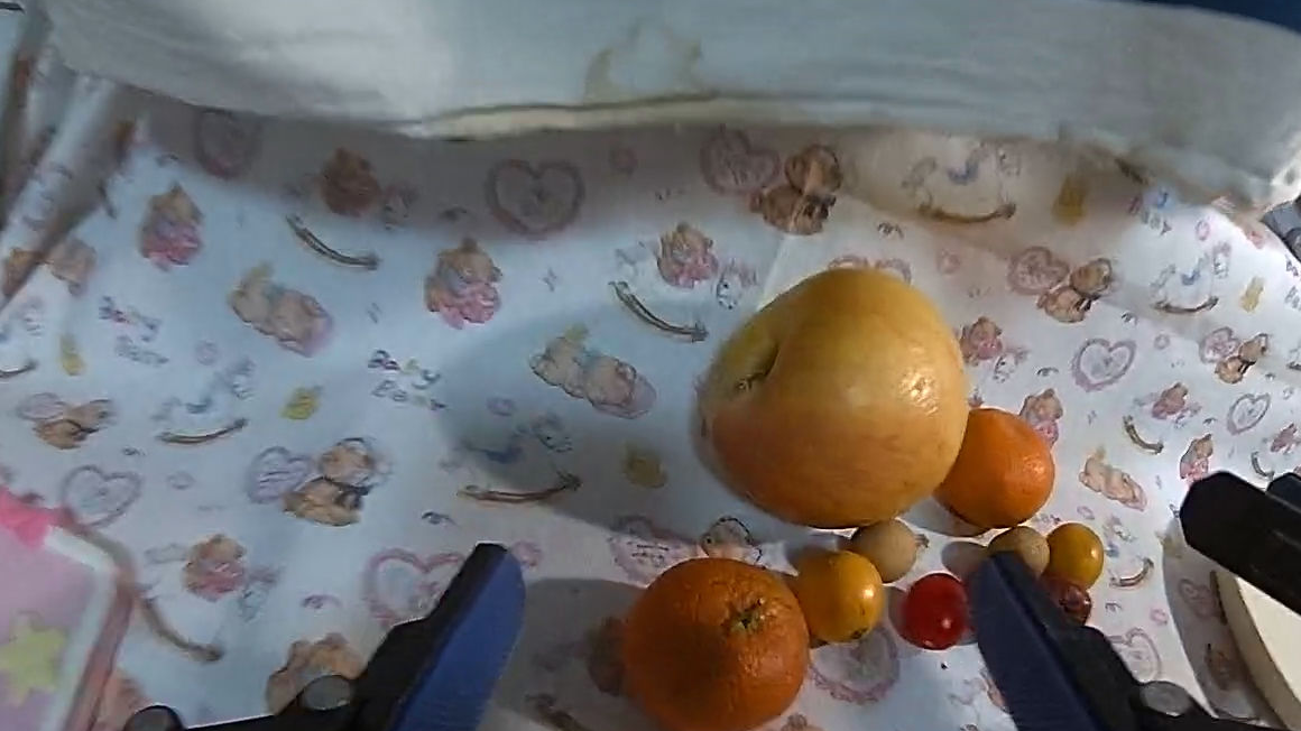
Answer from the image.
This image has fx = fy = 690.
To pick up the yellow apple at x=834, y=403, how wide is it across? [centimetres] 8.2 cm
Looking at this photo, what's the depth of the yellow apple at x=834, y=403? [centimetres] 18.8 cm
